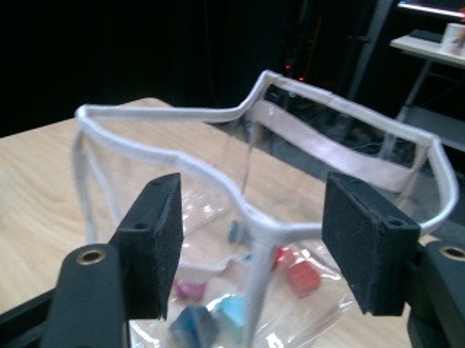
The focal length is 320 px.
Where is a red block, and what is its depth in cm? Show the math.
Pixel: (304, 277)
Edges: (289, 284), (317, 271)
Size in the image = √((317 − 289)² + (284 − 271)²) = 31 px
True size ≈ 3.7 cm
Distance = focal length × true size ÷ size in the image = 320 × 3.7 ÷ 31 = 38.2 cm
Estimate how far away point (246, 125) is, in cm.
37.6
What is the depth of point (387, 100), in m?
1.917
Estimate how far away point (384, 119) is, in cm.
29.1
